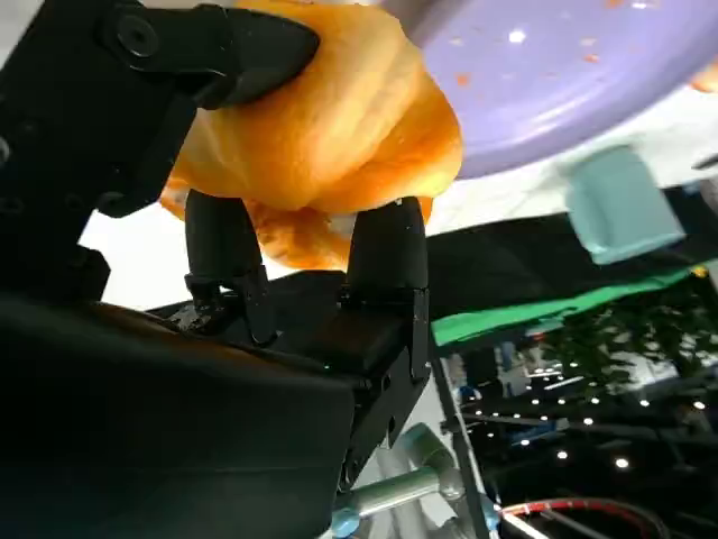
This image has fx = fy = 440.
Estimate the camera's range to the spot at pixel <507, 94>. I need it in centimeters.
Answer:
Roughly 26.3 cm from the viewpoint.
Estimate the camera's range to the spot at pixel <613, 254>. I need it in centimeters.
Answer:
Roughly 41.3 cm from the viewpoint.
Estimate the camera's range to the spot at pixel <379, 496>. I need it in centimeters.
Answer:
Roughly 122.7 cm from the viewpoint.
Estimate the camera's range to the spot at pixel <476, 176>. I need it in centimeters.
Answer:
Roughly 31.3 cm from the viewpoint.
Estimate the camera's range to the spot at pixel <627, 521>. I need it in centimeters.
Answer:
Roughly 395.6 cm from the viewpoint.
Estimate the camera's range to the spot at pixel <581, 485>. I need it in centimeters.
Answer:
Roughly 454.7 cm from the viewpoint.
